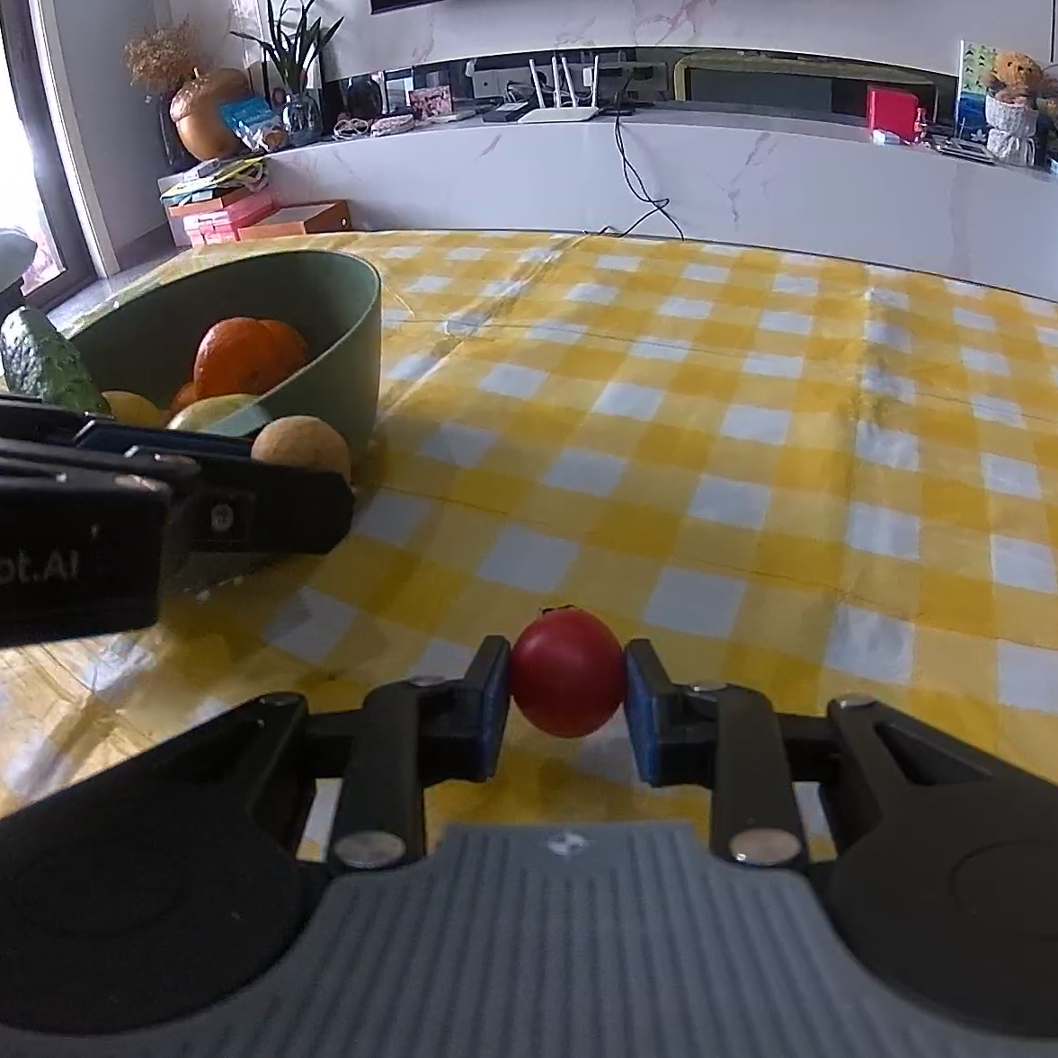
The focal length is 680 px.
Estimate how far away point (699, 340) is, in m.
0.36
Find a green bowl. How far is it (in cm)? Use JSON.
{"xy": [141, 345], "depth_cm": 30.7}
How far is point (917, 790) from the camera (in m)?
0.06
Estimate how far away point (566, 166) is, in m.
1.58
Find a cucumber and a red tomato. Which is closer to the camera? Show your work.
Cucumber: pixel (41, 361), depth ≈ 21.6 cm
Red tomato: pixel (566, 662), depth ≈ 13.2 cm
Depths: 13.2 < 21.6
Closer to the camera: red tomato
